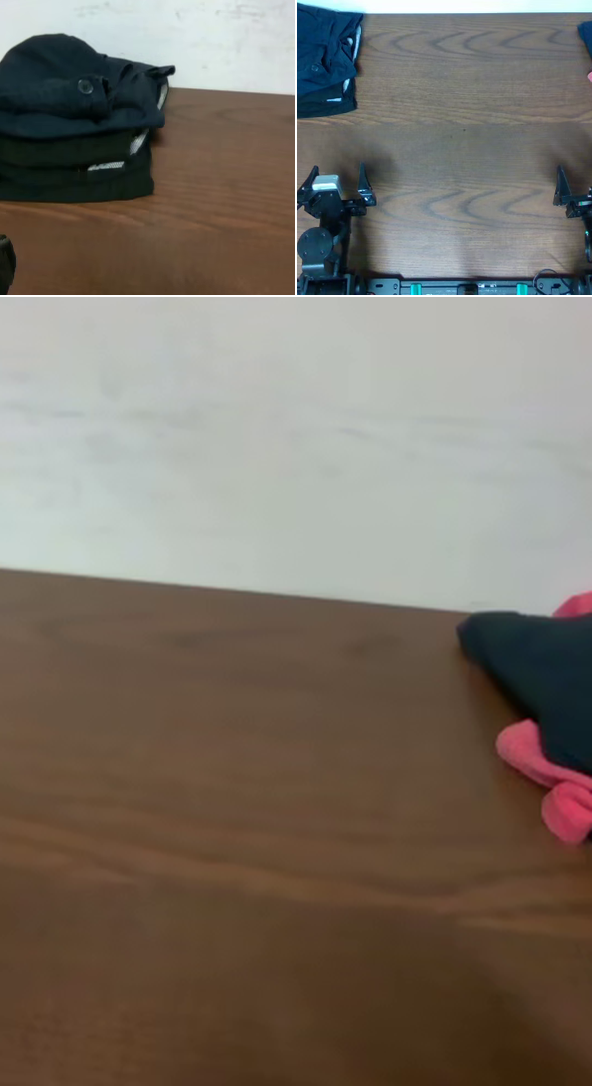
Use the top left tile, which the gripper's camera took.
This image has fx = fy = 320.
Query: i need the depth for the white wall seen at column 245, row 7
[centimetres]
Result: 52.3 cm
Query: How far off is pixel column 30, row 224 from whoever took this picture? [centimetres]
Result: 32.7 cm
Query: What's the camera's distance to pixel column 91, row 88? [centimetres]
Result: 36.9 cm
Query: Give an estimate of the distance between pixel column 151, row 80 and the white wall seen at column 245, row 7. [centimetres]
Result: 22.7 cm
Query: between pixel column 237, row 282 and pixel column 151, row 80 which is further from camera
Result: Pixel column 151, row 80
